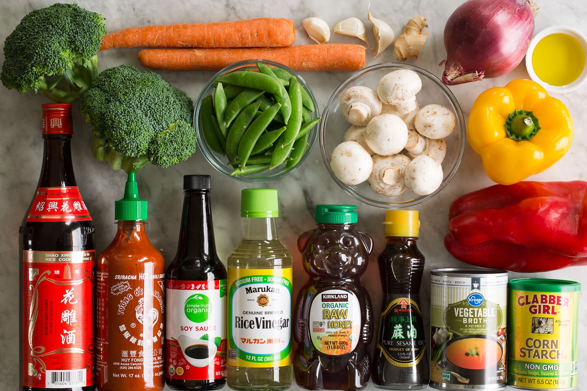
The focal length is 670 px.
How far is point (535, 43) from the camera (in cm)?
67.1
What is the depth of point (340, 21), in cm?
68.6
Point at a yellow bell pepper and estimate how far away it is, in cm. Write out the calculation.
Position in the image: (518, 130)
Endpoints: (470, 144), (570, 115)
Size in pixels = √((570 - 470)² + (144 - 115)²) = 104 px
Actual size ≈ 9.8 cm
Depth = focal length × actual size / size in pixels = 670 × 9.8 / 104 = 63.1 cm
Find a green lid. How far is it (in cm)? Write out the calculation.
Position in the image: (544, 285)
Endpoints: (508, 284), (580, 286)
Size in pixels = √((580 - 508)² + (286 - 284)²) = 72 px
Actual size ≈ 6.7 cm
Depth = focal length × actual size / size in pixels = 670 × 6.7 / 72 = 62.3 cm
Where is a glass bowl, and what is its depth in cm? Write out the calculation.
Position in the image: (423, 97)
Endpoints: (320, 137), (464, 125)
Size in pixels = √((464 - 320)² + (137 - 125)²) = 144 px
Actual size ≈ 14.4 cm
Depth = focal length × actual size / size in pixels = 670 × 14.4 / 144 = 67.0 cm
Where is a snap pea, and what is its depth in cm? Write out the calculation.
Position in the image: (290, 125)
Endpoints: (276, 166), (299, 82)
Size in pixels = √((299 - 276)² + (166 - 82)²) = 87 px
Actual size ≈ 8.1 cm
Depth = focal length × actual size / size in pixels = 670 × 8.1 / 87 = 62.4 cm
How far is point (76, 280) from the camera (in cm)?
62.2
